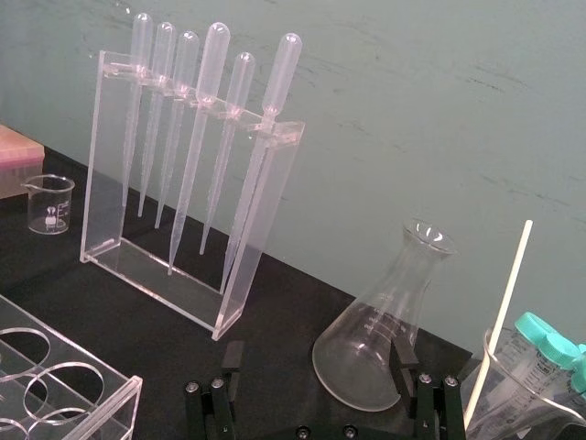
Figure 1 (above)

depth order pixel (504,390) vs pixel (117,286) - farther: pixel (117,286)
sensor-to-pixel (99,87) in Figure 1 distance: 272 millimeters
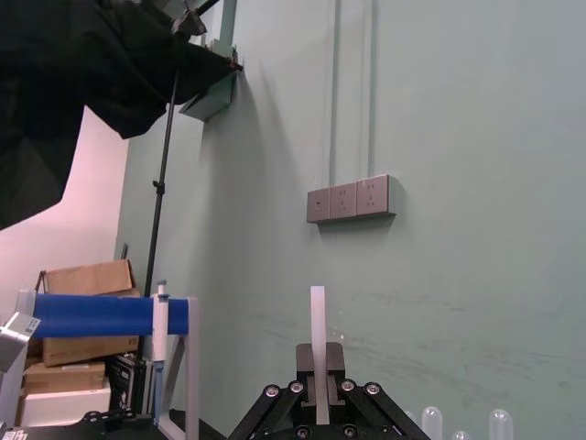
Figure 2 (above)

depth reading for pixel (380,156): 884 millimeters
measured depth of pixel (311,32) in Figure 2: 1167 millimeters
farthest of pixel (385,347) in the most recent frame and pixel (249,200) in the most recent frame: pixel (249,200) in the most recent frame
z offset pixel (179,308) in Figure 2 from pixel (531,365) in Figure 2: 126 millimeters
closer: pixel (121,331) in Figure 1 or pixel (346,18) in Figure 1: pixel (121,331) in Figure 1
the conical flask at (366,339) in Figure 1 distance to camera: 276 millimeters
